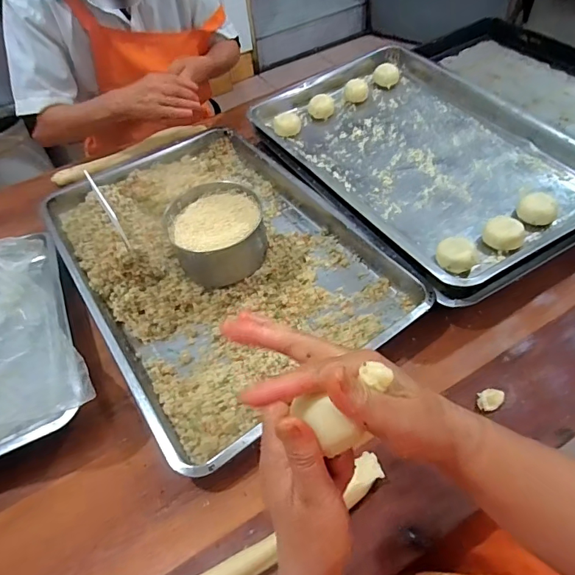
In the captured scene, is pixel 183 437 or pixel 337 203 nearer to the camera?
pixel 183 437

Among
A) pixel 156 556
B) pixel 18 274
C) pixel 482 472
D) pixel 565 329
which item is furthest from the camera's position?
pixel 18 274

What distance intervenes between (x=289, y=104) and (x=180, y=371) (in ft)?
2.036

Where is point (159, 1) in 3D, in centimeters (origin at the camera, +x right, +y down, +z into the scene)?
(-25.7, -57.5, 89.7)

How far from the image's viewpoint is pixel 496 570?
483 mm

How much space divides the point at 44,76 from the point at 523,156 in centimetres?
89.5

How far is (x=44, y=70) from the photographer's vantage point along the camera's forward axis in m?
0.839

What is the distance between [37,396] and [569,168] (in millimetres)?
881

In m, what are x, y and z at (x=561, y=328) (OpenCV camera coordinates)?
(0.374, 0.055, 0.608)

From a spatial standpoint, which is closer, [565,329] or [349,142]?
[565,329]

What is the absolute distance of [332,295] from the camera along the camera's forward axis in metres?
0.659

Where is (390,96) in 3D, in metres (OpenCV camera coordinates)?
(0.220, -0.407, 0.951)

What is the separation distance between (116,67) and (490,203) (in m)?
0.794

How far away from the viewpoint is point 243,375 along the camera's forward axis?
577mm

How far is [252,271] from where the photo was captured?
2.142 feet

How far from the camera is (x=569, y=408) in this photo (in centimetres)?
52.4

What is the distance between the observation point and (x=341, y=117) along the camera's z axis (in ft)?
3.005

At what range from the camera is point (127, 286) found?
2.241 ft

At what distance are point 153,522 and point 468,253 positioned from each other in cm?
52.5

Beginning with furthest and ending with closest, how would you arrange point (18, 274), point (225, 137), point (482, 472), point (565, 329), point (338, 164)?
1. point (225, 137)
2. point (338, 164)
3. point (18, 274)
4. point (565, 329)
5. point (482, 472)

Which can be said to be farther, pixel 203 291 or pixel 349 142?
pixel 349 142

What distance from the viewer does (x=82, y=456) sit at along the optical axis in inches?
22.10

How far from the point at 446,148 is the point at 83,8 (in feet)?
2.398
